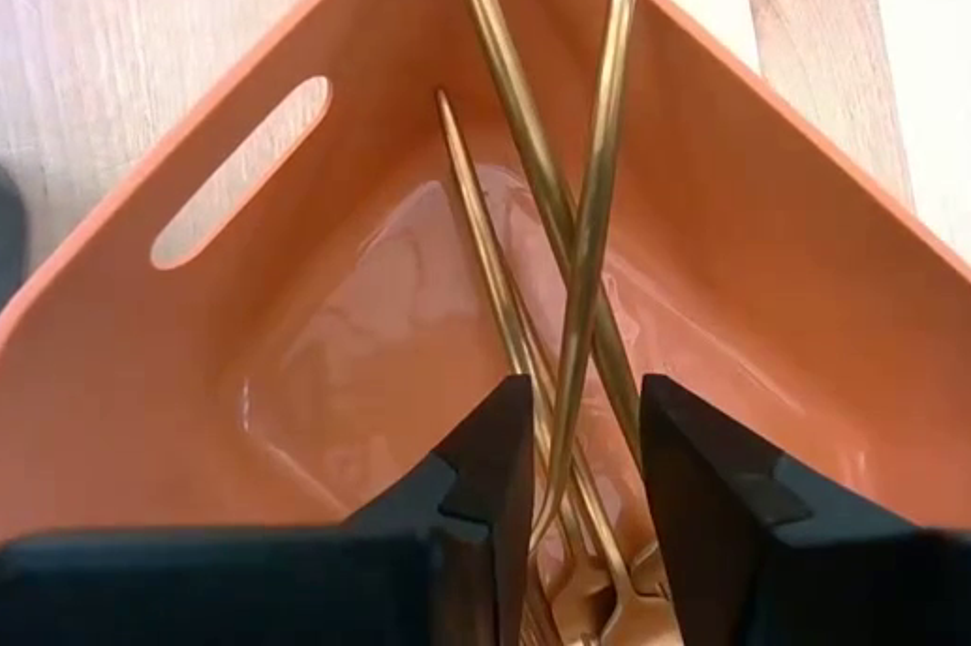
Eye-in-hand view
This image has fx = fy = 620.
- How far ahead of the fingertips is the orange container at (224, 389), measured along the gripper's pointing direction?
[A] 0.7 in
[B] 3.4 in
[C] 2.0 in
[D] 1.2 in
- [C]
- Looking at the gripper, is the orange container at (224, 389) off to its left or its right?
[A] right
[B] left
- [B]
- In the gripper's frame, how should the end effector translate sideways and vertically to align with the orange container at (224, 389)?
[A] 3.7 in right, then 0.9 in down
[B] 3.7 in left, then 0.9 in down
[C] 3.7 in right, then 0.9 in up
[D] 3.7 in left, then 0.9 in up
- [B]
